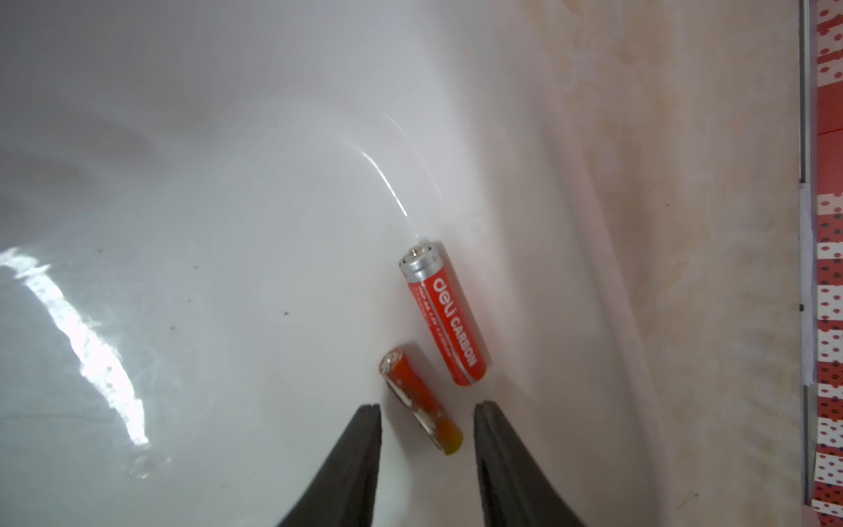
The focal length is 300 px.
the orange-red battery at (411, 387) offset from fingertips (millimetres; use signs: + is right and down and forward): -5, -3, 12
forward distance from the jaw tips along the gripper's pointing direction to the red battery at (445, 319) (millimetres): 18
side offset from the jaws to the red battery at (445, 319) (millimetres; positive means right): 6
vertical aim offset for the red battery at (445, 319), gripper frame (millimetres; positive means down): -27
